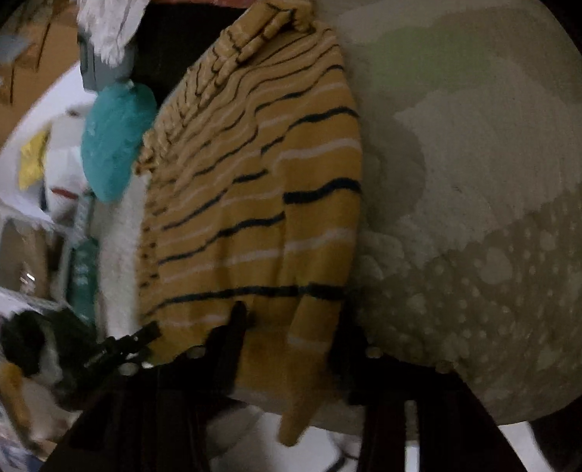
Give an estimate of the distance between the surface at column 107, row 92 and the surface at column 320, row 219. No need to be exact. 0.74 m
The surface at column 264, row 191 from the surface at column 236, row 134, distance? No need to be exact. 0.09 m
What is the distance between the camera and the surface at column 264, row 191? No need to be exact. 0.15 m
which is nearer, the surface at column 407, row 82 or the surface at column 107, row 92 the surface at column 407, row 82
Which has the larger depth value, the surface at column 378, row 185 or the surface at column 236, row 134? the surface at column 236, row 134
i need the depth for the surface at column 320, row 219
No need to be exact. 0.11 m
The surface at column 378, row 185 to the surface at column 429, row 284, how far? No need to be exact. 0.05 m
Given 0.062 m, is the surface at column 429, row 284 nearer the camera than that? nope
